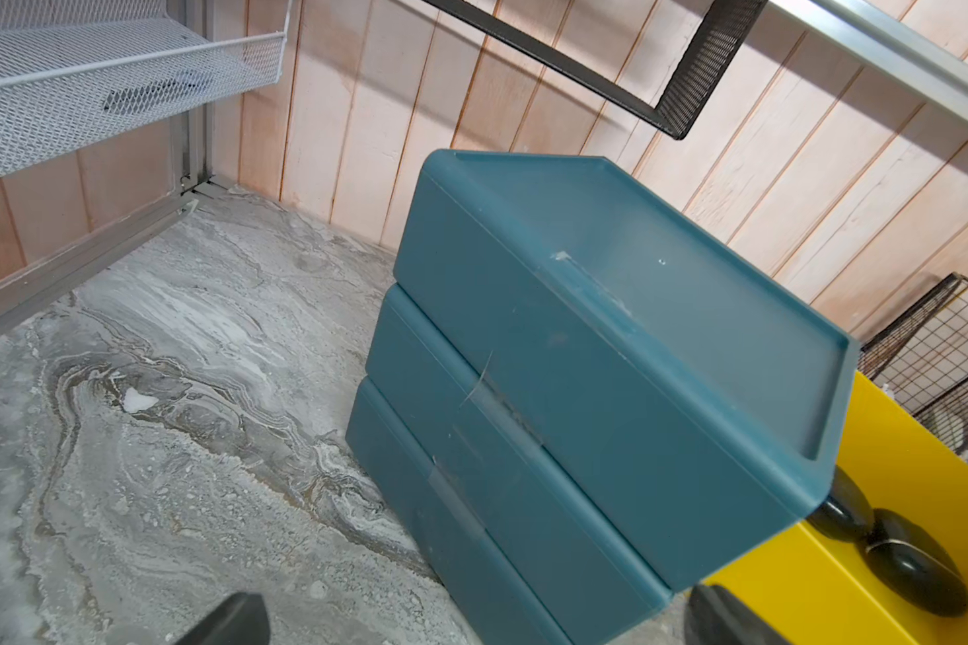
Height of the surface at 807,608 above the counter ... 19.2 cm.
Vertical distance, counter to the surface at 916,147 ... 31.9 cm.
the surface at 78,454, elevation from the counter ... 0.0 cm.
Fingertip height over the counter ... 20.5 cm.
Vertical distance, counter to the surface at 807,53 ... 33.9 cm.
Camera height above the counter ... 29.9 cm.
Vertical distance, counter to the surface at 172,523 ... 0.0 cm.
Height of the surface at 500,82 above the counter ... 20.5 cm.
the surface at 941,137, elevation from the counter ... 33.4 cm.
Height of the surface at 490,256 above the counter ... 20.8 cm.
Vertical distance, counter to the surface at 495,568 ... 6.9 cm.
